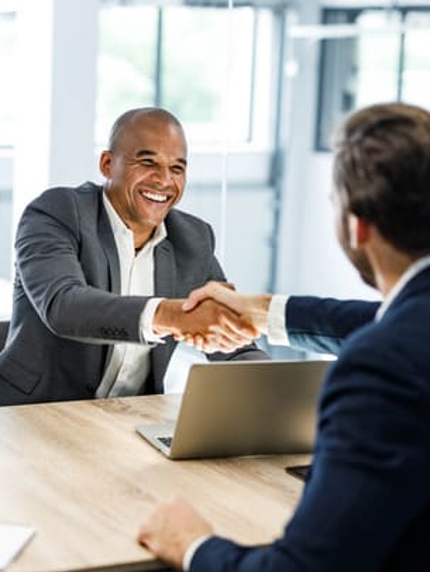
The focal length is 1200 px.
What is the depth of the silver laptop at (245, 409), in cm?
241.6
